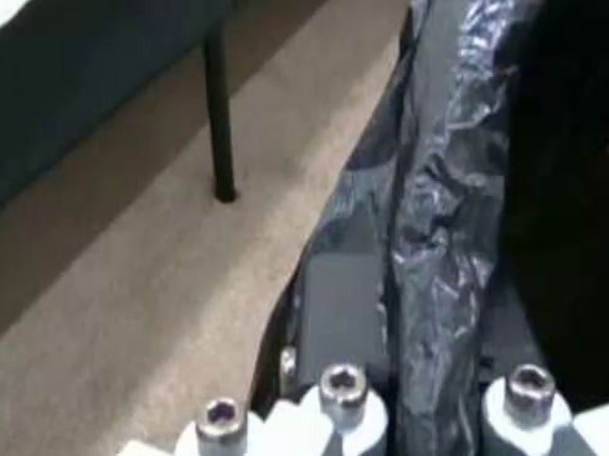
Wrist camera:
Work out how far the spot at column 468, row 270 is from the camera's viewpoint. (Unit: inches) ~3.8in.
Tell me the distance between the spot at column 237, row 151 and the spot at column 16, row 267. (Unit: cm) ~29.0cm.
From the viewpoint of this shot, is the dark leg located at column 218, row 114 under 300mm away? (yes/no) No.
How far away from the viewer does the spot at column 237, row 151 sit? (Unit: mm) ~831mm.
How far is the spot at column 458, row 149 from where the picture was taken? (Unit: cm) ~10.2cm.
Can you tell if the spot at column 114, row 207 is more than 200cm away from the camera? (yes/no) No.
